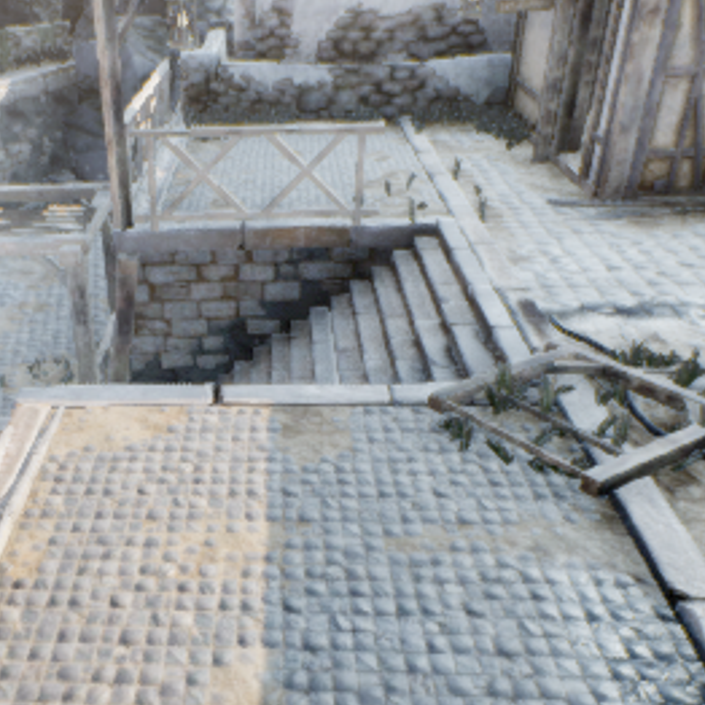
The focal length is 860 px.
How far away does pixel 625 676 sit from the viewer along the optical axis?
4471 mm

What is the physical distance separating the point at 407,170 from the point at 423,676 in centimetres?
1038

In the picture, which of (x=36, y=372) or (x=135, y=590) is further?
(x=36, y=372)

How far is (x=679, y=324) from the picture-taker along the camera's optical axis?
862 cm

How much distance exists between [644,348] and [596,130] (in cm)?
566

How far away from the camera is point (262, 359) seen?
11.6m

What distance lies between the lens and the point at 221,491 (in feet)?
19.0

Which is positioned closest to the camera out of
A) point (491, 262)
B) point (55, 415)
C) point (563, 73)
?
point (55, 415)

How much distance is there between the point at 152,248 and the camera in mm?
11153

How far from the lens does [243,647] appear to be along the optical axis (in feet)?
14.5

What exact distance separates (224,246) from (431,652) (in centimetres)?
761

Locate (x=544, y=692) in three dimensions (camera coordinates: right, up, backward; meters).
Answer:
(0.93, -1.70, -4.32)

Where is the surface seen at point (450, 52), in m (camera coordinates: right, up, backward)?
(1.52, 5.18, -17.33)

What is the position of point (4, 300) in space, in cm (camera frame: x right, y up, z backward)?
(-751, 115, -1791)

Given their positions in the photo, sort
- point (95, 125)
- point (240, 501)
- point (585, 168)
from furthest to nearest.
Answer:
point (95, 125), point (585, 168), point (240, 501)

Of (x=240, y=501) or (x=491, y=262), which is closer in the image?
(x=240, y=501)

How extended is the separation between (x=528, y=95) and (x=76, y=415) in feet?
36.8

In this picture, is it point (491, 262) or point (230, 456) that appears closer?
point (230, 456)

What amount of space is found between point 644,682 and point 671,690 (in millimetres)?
119

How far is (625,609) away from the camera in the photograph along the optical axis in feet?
16.3

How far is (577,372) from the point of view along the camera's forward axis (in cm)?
738

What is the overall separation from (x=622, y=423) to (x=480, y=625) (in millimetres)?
2105

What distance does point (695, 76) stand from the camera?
38.0 feet
